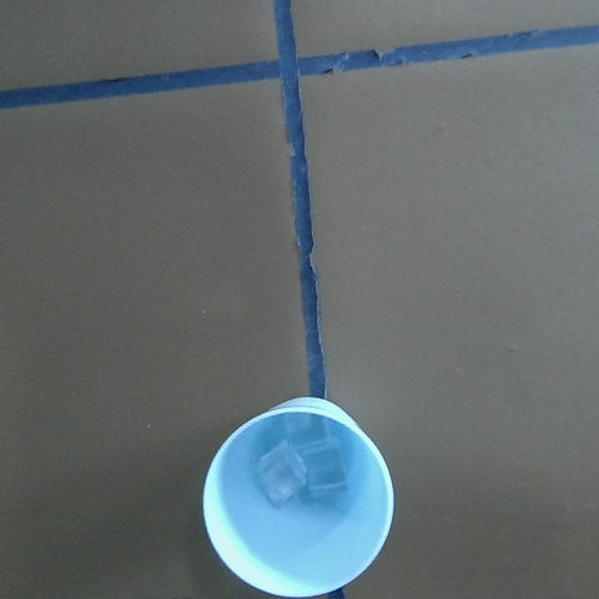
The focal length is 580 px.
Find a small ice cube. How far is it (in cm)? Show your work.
Pixel: (282, 468)
Edges: (266, 454), (296, 492)
Size in pixels = sqrt((296 - 266)^2 + (492 - 454)^2) = 48 px
True size: about 2.7 cm
Distance = focal length * true size / size in pixels = 580 * 2.7 / 48 = 32.6 cm
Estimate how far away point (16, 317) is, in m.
0.331
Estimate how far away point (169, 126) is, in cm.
32.9
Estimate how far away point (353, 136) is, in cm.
32.7
